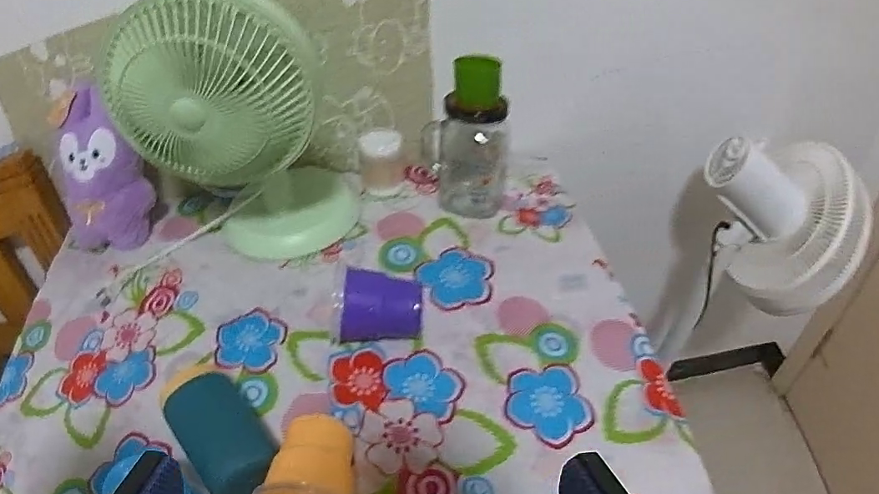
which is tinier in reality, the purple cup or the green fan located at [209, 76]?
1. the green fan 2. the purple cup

2. the purple cup

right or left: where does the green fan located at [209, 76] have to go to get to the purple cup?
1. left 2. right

2. right

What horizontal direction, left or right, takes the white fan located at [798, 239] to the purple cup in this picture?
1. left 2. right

1. left

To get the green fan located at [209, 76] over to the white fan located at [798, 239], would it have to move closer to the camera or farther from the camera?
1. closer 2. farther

2. farther

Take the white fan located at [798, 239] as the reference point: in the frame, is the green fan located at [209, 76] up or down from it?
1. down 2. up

2. up

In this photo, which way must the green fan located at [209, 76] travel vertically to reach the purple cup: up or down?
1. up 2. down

2. down

